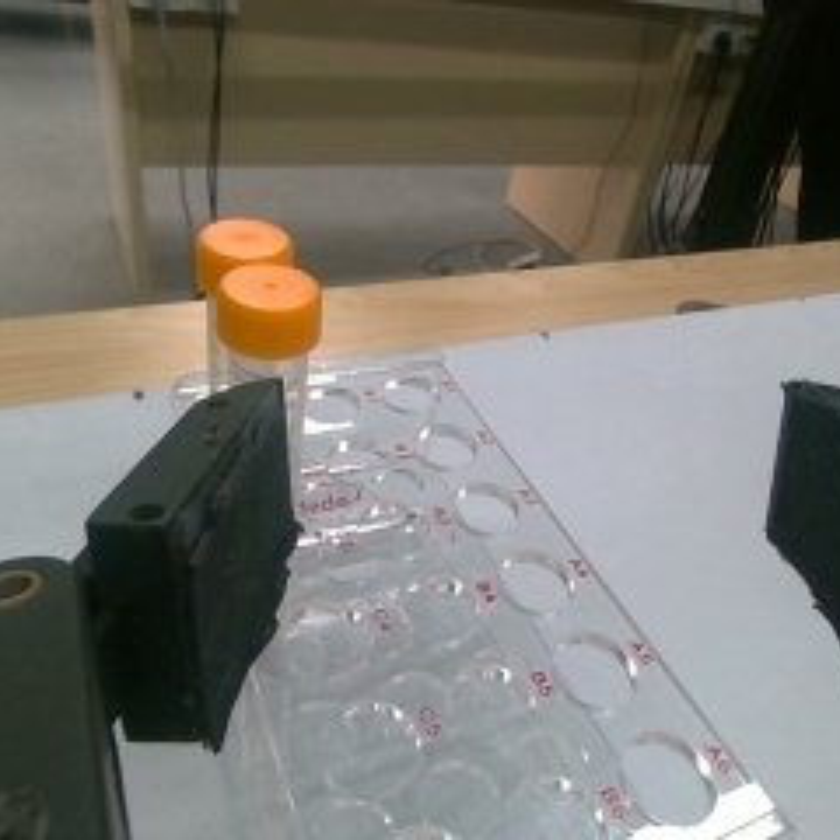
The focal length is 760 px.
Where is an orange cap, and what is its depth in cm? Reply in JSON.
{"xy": [267, 292], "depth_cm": 15.0}
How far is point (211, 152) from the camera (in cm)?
137.1
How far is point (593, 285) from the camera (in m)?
0.502
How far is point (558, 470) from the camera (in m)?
0.311
